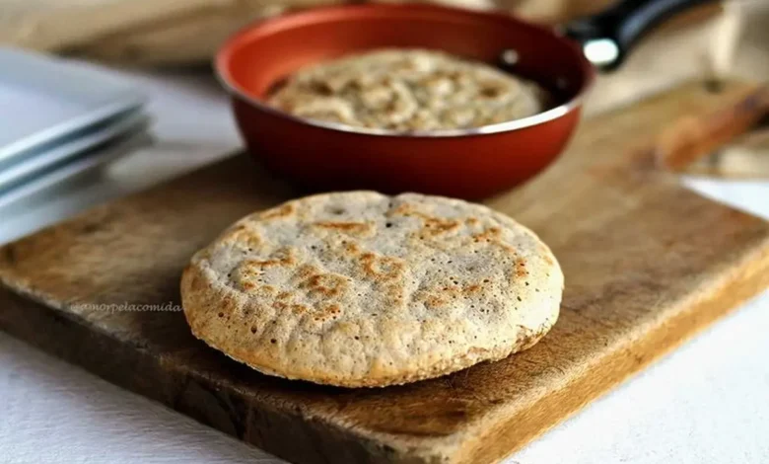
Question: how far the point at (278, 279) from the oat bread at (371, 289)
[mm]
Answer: 31

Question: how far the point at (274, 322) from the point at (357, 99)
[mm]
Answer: 170

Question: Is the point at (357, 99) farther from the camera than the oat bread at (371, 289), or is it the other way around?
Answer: point at (357, 99)

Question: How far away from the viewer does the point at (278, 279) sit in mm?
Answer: 518

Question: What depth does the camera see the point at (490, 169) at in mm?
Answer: 611

